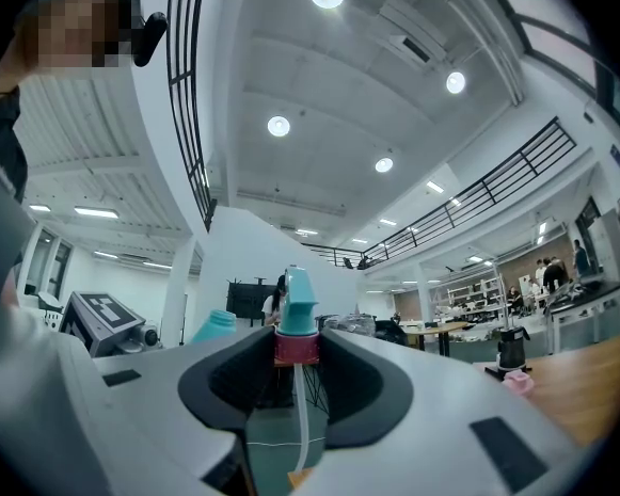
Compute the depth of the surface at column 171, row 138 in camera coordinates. about 3.9 feet
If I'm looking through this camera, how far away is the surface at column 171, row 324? about 6.0 feet
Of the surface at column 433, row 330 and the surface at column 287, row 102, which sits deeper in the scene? the surface at column 287, row 102
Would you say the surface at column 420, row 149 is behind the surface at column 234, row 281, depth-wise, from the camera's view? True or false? true
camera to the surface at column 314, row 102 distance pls about 10.3 feet
